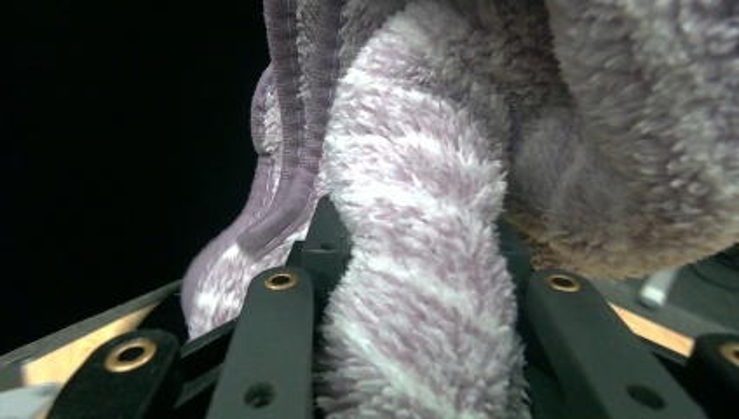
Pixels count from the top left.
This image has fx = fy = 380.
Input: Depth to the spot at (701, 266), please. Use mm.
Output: 1529mm
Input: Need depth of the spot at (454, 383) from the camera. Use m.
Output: 0.06m
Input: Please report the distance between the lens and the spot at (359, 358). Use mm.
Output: 63mm
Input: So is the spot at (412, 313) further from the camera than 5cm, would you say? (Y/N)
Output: Y
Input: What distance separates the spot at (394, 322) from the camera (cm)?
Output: 6cm
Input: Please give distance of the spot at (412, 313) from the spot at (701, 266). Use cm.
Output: 200cm
